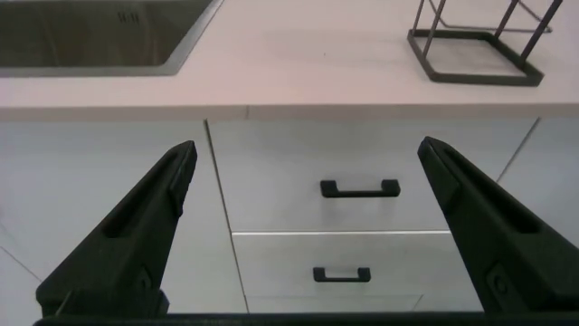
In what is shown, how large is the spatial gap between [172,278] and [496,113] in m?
0.55

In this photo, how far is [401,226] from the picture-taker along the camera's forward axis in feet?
1.39

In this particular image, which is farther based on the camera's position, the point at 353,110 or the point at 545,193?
the point at 545,193

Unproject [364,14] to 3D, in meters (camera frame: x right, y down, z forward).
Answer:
(0.134, -0.260, 0.500)

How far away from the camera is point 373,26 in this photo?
44.9 centimetres

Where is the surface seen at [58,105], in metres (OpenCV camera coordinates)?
(-0.216, -0.058, 0.278)

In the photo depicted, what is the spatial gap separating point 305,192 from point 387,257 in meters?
0.21

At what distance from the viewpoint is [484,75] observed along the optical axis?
31.5cm

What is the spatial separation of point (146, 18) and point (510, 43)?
67.8 cm

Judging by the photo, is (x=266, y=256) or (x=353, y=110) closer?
(x=353, y=110)

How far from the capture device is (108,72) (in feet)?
1.08

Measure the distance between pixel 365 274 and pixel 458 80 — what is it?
1.141 feet

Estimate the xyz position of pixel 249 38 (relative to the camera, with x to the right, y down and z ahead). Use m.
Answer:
(-0.051, -0.177, 0.404)

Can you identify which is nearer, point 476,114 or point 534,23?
point 476,114

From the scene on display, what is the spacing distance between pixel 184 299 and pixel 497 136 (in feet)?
1.96

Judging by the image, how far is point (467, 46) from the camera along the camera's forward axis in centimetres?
38.3

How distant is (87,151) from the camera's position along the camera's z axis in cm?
32.4

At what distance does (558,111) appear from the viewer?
0.994ft

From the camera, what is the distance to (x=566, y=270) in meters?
0.07

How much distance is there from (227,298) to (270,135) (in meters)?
0.41

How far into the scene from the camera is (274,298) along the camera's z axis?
59.1 centimetres
